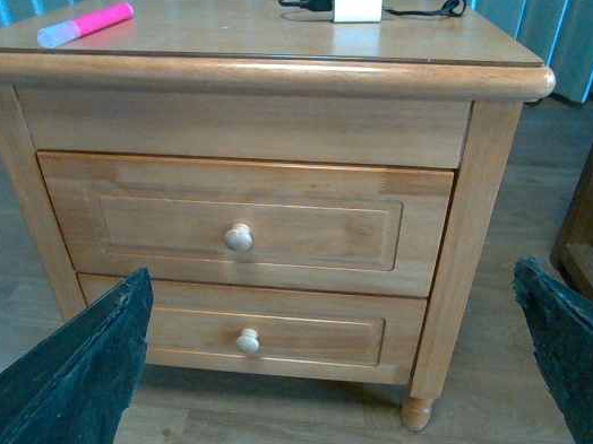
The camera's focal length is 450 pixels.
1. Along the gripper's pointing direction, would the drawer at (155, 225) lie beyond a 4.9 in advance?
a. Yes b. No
a
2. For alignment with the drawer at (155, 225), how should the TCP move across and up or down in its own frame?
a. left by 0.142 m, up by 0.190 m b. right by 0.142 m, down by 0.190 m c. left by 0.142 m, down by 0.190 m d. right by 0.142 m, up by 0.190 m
c
